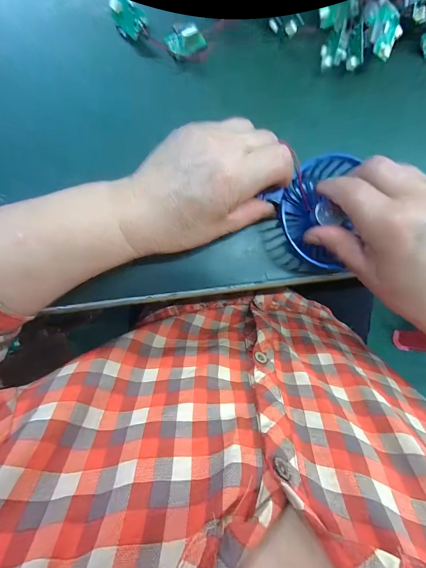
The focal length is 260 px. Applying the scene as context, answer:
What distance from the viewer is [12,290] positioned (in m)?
0.167

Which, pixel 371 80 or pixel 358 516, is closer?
pixel 358 516

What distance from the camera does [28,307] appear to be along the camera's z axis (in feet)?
0.597

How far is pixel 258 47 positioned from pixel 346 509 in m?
0.348

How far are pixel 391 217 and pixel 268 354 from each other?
0.158m

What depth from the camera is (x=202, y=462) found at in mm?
162

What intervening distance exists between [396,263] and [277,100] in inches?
7.64

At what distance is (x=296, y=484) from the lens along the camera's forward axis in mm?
153

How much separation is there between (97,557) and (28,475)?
56 mm

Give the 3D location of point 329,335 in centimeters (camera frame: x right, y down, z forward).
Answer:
(13.6, 6.0, 30.3)

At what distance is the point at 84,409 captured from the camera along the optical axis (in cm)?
17.7

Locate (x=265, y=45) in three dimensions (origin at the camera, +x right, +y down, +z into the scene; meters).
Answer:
(0.046, -0.209, 0.226)

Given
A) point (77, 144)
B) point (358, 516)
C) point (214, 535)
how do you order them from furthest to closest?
point (77, 144), point (358, 516), point (214, 535)

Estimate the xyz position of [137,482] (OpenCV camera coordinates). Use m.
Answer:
(-0.042, 0.111, 0.145)

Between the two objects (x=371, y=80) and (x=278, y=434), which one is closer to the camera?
(x=278, y=434)

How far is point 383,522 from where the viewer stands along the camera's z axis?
14.2 centimetres

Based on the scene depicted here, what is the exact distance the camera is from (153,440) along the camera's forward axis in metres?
0.170

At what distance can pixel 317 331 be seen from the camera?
0.995 ft

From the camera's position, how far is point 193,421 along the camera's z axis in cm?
18.8

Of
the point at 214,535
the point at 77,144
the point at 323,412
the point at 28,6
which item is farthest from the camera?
the point at 77,144

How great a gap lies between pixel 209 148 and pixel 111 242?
8.7 centimetres

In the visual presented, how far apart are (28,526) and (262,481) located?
124 mm
